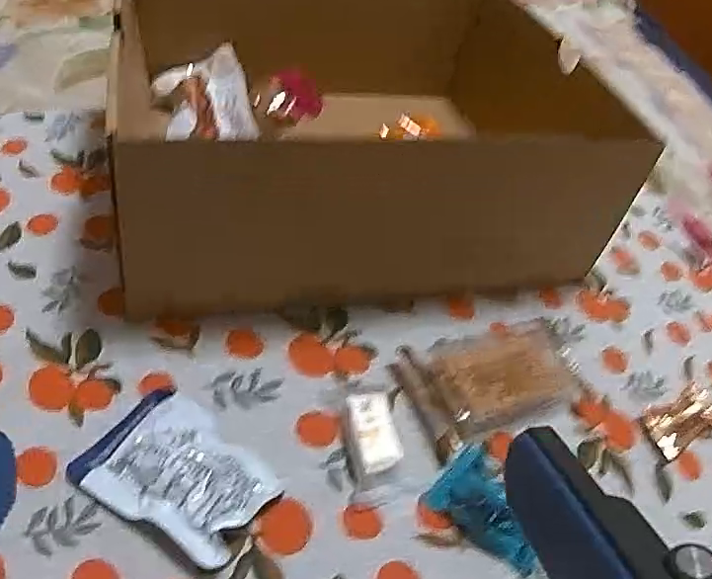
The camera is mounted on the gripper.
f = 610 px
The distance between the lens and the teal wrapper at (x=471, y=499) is twenty-seven centimetres.
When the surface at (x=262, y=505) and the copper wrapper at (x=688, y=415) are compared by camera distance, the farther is the copper wrapper at (x=688, y=415).
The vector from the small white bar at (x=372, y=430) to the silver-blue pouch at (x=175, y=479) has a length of ten centimetres.
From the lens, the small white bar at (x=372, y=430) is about twenty-nine centimetres away.
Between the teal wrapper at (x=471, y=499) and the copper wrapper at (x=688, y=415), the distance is seventeen centimetres.
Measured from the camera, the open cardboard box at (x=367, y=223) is thirty centimetres away.
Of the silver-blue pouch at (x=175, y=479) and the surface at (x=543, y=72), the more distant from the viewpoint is the surface at (x=543, y=72).
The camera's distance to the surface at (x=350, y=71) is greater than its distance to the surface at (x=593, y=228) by thirteen centimetres.
